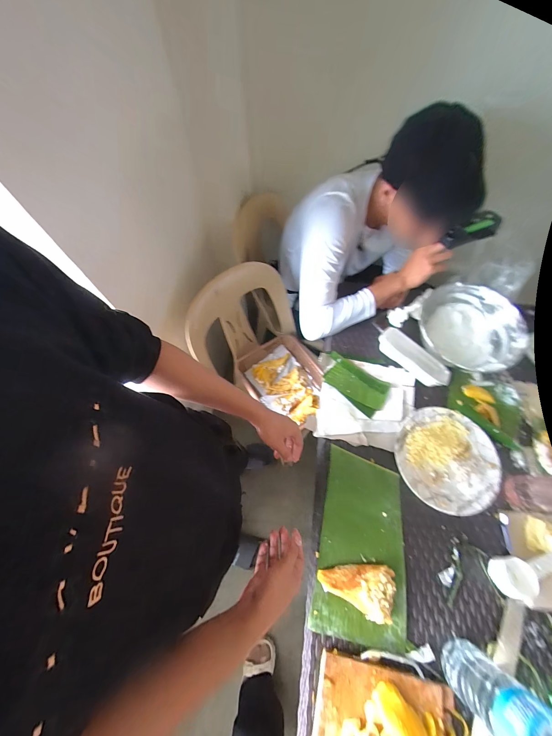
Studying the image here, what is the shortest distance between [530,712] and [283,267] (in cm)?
98.6

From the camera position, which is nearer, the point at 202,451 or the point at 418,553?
the point at 202,451

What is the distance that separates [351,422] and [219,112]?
1.955 feet

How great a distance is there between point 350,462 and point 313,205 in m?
0.592

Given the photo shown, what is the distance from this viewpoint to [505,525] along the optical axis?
1.773ft

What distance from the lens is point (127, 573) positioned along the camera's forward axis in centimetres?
30.7

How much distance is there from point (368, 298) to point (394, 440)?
0.354 meters

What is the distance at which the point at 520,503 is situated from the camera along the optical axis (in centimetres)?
55.2

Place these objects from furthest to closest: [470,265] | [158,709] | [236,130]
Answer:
[470,265] > [236,130] > [158,709]

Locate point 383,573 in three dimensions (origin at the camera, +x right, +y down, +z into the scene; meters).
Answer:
(0.204, 0.391, 0.506)

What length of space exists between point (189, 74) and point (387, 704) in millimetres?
914

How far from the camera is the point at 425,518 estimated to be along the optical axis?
0.549m

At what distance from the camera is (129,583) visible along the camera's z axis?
303 millimetres

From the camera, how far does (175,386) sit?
420 mm

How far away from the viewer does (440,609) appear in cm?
49.9

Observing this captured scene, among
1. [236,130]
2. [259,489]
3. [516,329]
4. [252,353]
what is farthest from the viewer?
[259,489]

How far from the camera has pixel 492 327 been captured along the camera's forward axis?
652mm

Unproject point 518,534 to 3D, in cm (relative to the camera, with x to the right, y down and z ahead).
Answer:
(48.9, 33.7, 53.9)

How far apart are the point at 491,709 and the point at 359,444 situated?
0.401m

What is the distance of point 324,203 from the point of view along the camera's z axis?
0.600m

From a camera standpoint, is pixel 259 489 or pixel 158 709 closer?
pixel 158 709

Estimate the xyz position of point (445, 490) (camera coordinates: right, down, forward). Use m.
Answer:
(0.359, 0.261, 0.567)

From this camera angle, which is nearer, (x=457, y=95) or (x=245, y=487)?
(x=457, y=95)
